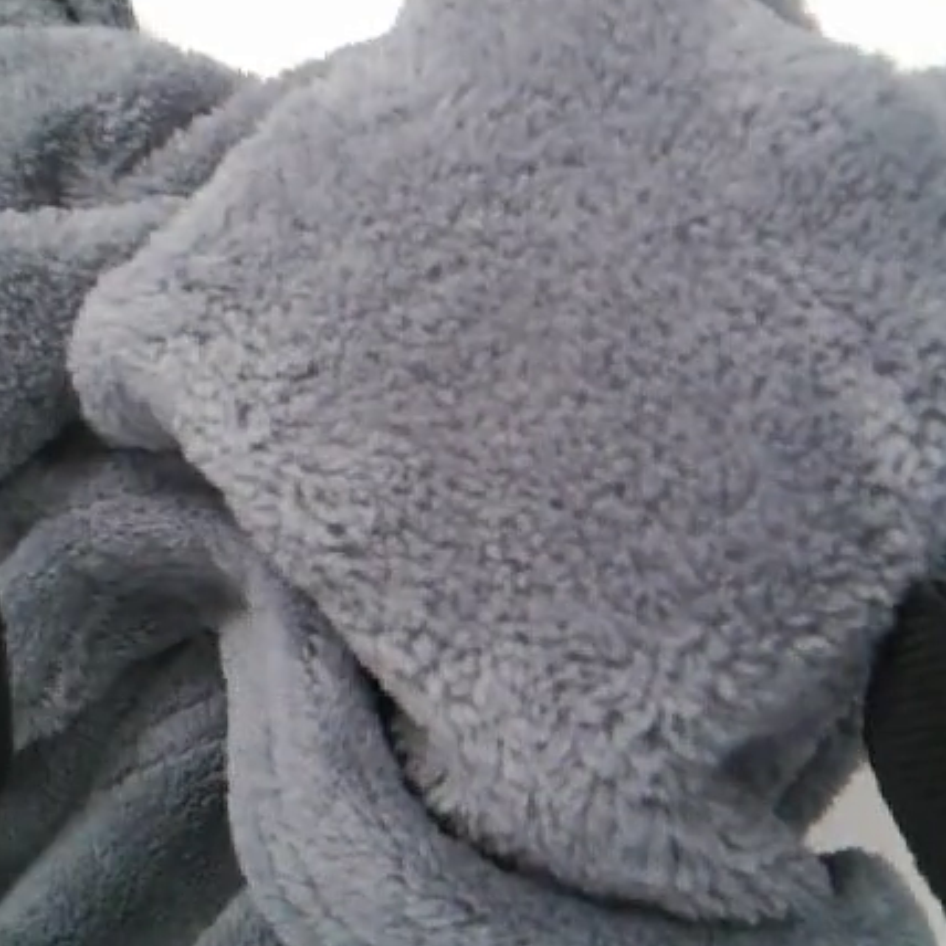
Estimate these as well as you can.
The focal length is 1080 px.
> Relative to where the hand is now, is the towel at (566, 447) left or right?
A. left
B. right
B.
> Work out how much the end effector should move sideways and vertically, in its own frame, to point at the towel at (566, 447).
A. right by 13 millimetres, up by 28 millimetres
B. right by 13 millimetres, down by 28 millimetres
A.
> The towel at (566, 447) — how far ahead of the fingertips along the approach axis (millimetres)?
6 millimetres.
